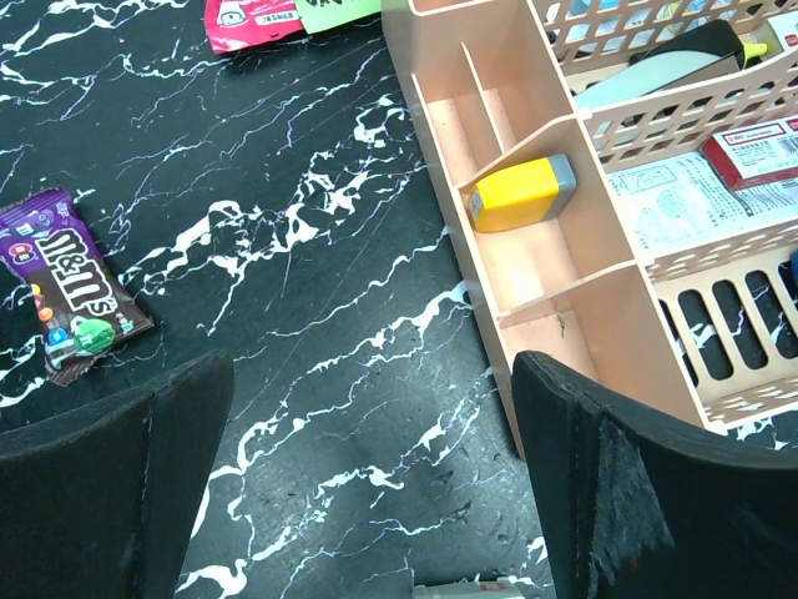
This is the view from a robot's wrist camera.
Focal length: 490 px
Operator: Whether the purple packet located at <87, 311> is to the gripper's right.
Robot: Nope.
Operator: how much do we shift the wrist sideways to center the fingers on the pink packet located at <237, 24>
Measure in cm. Reply in plain English.
Robot: It comes to 10.2 centimetres left.
